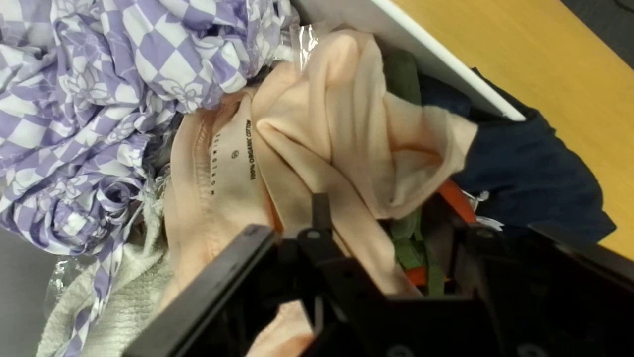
depth reading for the spot at (143, 116)	22.2 cm
nearer to lens (the spot at (267, 253) / the spot at (55, 122))	the spot at (267, 253)
distance camera to the spot at (352, 214)	17.2 cm
